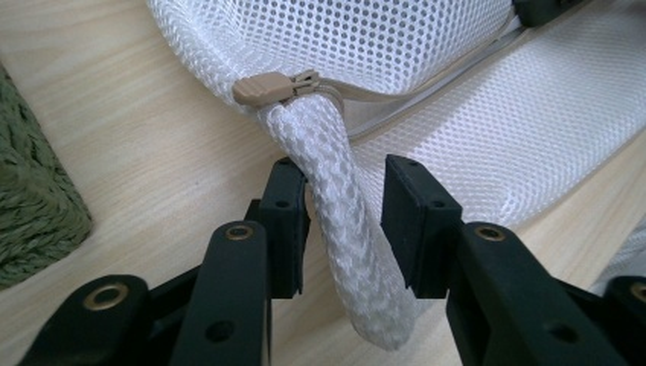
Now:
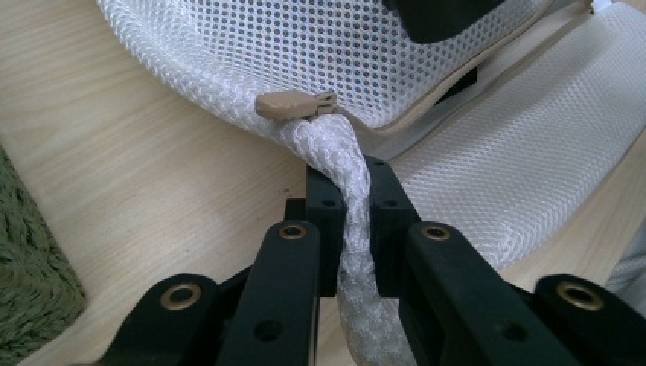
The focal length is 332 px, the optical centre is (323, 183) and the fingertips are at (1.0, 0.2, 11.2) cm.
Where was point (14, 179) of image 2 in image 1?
[16, 95]
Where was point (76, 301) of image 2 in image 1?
[83, 222]
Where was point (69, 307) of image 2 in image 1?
[76, 227]
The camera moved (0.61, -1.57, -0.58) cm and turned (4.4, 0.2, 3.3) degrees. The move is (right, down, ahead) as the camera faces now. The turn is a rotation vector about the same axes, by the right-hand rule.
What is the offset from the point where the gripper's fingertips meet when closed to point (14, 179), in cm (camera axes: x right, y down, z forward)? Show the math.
In image 1: (16, 95)
Lens distortion: small
Corrected for the turn = (16, 95) rotated by (-4.4, -0.2, -3.3) degrees = (15, 139)
Parallax in y = 139 - 179 = -40 px
Pixels from centre = 139 - 183 = -44 px
Depth = (focal length · move down - pixels from centre · move ahead) / parallax = (332 · (-1.57) - (-44) · (-0.58)) / (-40) = (-521.24 - 25.52) / (-40) = -546.76 / (-40) = 13.7 cm
Right of the camera ≈ -12.9 cm
Down from the camera ≈ -0.2 cm
From the fingertips = (right, down, depth) - fingertips = (-12.9, -0.2, 13.7) - (1.0, 0.2, 11.2) = (-13.9, -0.4, 2.5) cm
Is that point where the fingertips would close? no
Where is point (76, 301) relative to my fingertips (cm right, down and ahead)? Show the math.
In image 1: (83, 222)
Lens distortion: small
Corrected for the turn = (83, 222) rotated by (-4.4, -0.2, -3.3) degrees = (81, 262)
Parallax in y = 262 - 301 = -39 px
Pixels from centre = 262 - 183 = 79 px
Depth = (focal length · move down - pixels from centre · move ahead) / parallax = (332 · (-1.57) - 79 · (-0.58)) / (-39) = (-521.24 - (-45.82)) / (-39) = -475.42 / (-39) = 12.2 cm
Right of the camera = (x - centre x) · depth / focal length = (76 - 323) · 12.2 / 332 = -9.1 cm
Down from the camera = (y - centre y) · depth / focal length = (301 - 183) · 12.2 / 332 = 4.3 cm
From the fingertips = (right, down, depth) - fingertips = (-9.1, 4.3, 12.2) - (1.0, 0.2, 11.2) = (-10.1, 4.1, 1.0) cm
Is that point where the fingertips would close? no
